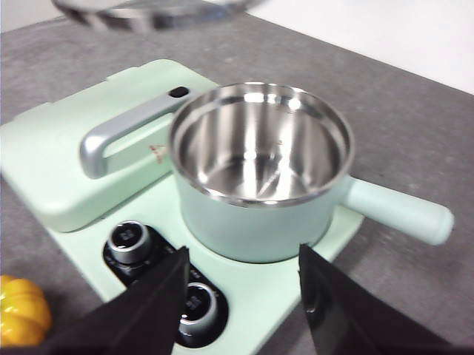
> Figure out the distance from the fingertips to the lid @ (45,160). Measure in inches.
11.3 in.
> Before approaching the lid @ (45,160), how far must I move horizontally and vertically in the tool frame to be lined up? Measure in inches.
7.6 in to the left, 1.3 in down.
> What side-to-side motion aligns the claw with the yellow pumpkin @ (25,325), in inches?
6.9 in to the left.
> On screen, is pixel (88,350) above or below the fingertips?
Below.
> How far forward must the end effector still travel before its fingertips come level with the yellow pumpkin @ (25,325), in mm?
101 mm.
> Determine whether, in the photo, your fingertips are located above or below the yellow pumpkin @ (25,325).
Above.
